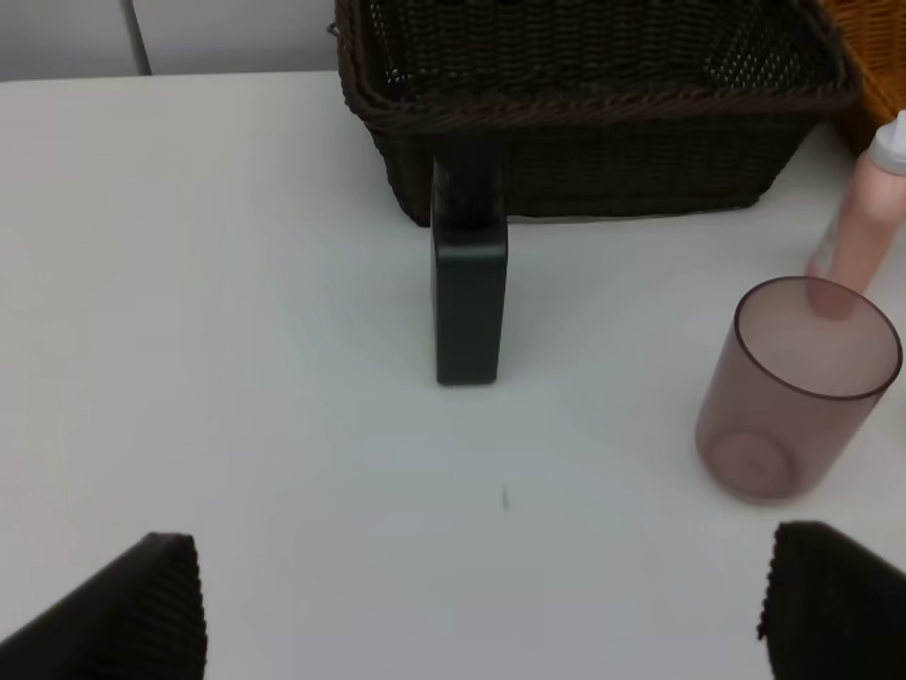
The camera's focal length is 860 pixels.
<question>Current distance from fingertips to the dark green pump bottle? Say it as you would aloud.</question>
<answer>Eleven inches</answer>
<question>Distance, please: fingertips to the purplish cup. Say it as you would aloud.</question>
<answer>Ten inches</answer>
